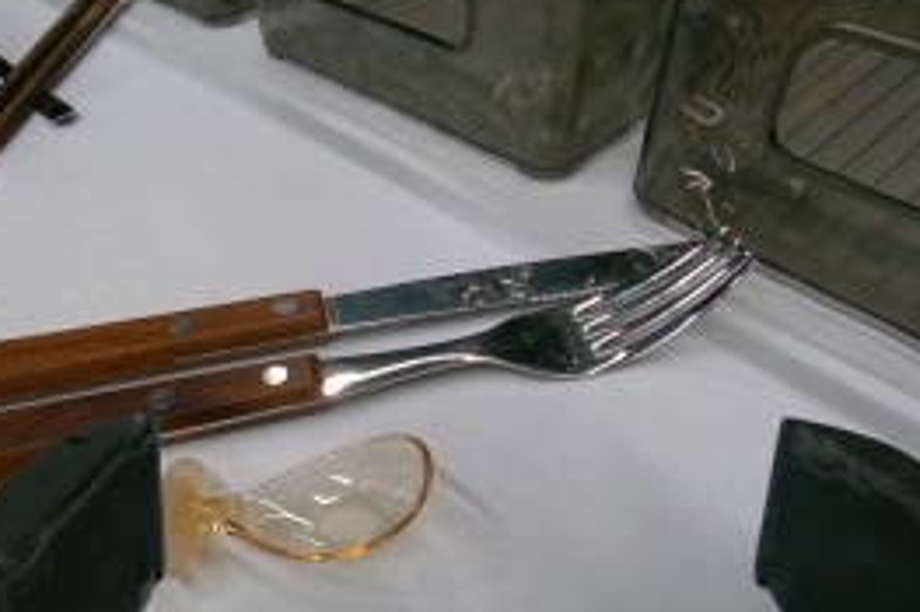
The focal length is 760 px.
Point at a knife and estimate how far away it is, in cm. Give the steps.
Pixel: (131, 351)
Endpoints: (306, 290), (315, 345)
Size in the image = sqrt((315 - 306)**2 + (345 - 290)**2) = 56 px
Actual size ~ 1.4 cm
Depth = focal length * actual size / size in the image = 760 * 1.4 / 56 = 19.0 cm
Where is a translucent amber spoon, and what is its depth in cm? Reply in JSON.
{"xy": [341, 505], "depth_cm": 16.0}
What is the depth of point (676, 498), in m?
0.156
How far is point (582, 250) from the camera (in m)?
0.209
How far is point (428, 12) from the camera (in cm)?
22.8
